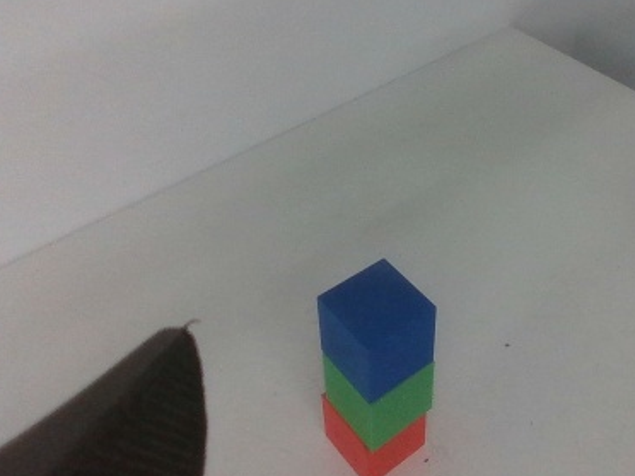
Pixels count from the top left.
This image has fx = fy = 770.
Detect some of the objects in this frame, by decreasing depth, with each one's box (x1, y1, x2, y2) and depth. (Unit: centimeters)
green cube: [323, 357, 434, 452], 46.5 cm
blue cube: [318, 259, 435, 403], 42.7 cm

